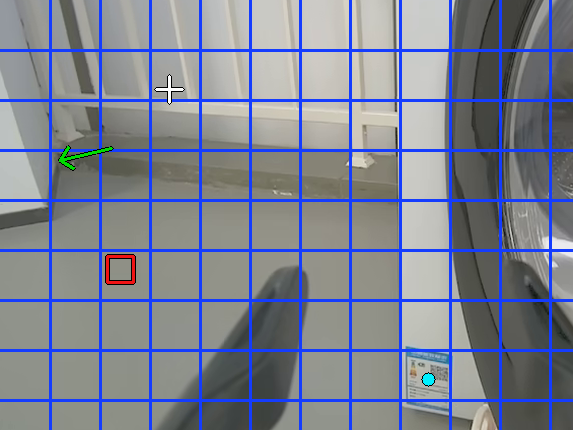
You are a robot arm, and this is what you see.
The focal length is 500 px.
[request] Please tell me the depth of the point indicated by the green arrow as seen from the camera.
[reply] About 1.84m.
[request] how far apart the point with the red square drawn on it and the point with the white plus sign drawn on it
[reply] About 0.63m.
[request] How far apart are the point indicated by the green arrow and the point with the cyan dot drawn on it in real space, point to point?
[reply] About 1.53m.
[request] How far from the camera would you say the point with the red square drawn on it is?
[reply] About 1.23m.
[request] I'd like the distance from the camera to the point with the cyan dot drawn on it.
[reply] About 0.66m.
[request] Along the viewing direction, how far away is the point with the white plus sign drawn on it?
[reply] About 1.62m.
